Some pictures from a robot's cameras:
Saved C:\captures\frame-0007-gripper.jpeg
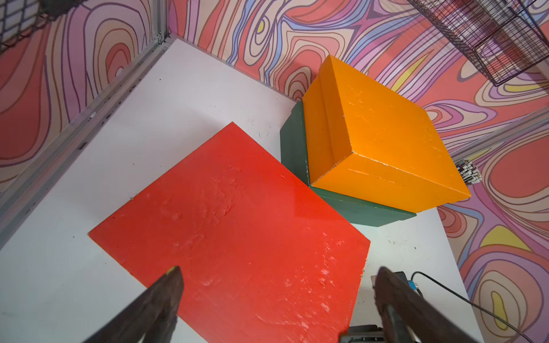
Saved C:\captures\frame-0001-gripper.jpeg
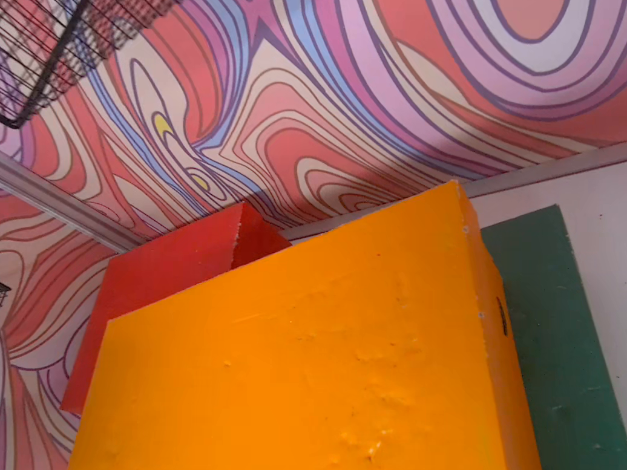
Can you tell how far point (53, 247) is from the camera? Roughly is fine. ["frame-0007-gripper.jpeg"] 11 in.
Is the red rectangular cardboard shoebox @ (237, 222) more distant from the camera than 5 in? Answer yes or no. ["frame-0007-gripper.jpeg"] Yes.
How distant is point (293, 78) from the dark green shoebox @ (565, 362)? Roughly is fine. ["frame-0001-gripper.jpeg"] 14 in.
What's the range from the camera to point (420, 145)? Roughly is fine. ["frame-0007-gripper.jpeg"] 16 in.
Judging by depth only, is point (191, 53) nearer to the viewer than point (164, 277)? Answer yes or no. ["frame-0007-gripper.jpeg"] No.
